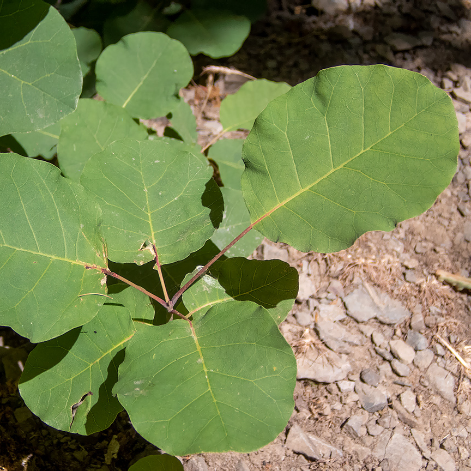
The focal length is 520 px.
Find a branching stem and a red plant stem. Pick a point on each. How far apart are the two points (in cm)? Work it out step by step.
Branching stem: pixel (161, 273), depth ≈ 17.4 cm
Red plant stem: pixel (212, 261), depth ≈ 16.8 cm
Gap in the image plane ≈ 1.7 cm
Depth gap = 17.4 - 16.8 = 0.6 cm
Total distance = √(gap in the image plane² + depth gap²) = √(1.7² + 0.6²) = 1.8 cm
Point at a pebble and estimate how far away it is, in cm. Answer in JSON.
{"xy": [310, 445], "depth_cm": 20.9}
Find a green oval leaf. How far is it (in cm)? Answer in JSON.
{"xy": [349, 156], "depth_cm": 15.8}
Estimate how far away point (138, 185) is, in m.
0.18
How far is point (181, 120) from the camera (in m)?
0.25
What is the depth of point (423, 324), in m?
0.23
